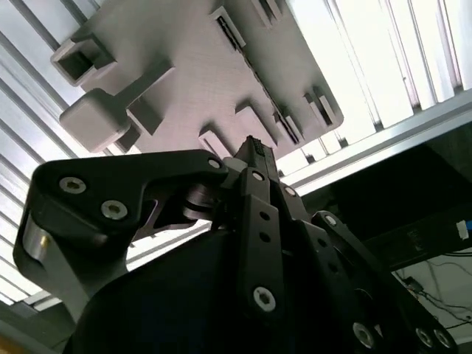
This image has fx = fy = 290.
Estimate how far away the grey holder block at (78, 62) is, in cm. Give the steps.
Real span ≈ 4.5 cm
Endpoints: (63, 76), (100, 44)
Span in pixels = sqrt((100 - 63)^2 + (76 - 44)^2) = 49 px
Distance from the camera = focal length * real span / span in pixels = 290 * 4.5 / 49 = 26.6 cm
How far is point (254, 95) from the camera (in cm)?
29.1
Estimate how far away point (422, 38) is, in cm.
26.2
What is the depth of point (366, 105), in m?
0.30
